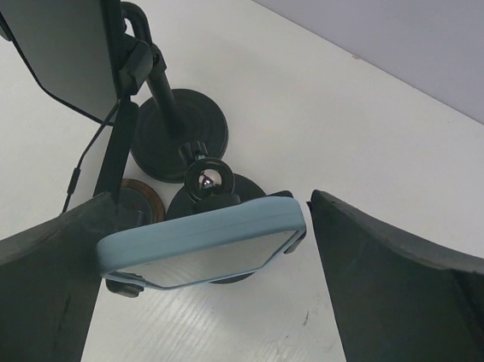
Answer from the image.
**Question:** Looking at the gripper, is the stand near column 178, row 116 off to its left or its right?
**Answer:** Left.

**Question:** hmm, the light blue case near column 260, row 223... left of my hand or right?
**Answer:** Right.

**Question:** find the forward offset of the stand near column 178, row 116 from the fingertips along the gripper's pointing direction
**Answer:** 16.9 cm.

